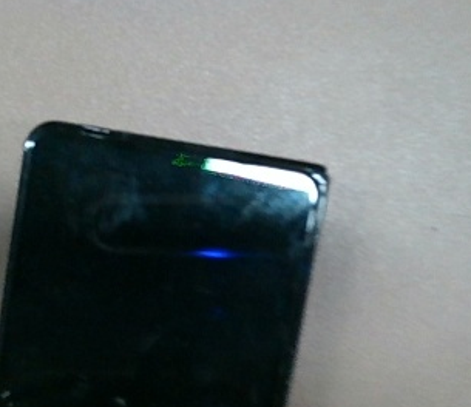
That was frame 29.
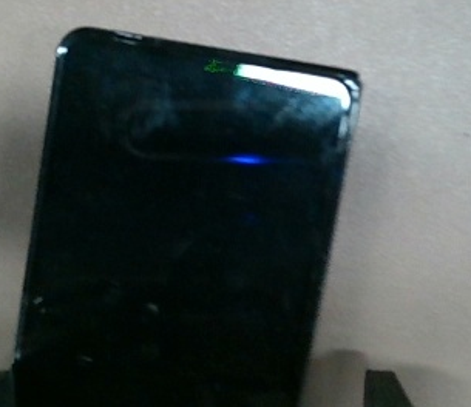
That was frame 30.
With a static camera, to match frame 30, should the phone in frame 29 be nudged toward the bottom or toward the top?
toward the top
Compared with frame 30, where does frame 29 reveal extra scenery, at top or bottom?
top
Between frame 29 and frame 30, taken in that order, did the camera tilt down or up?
down
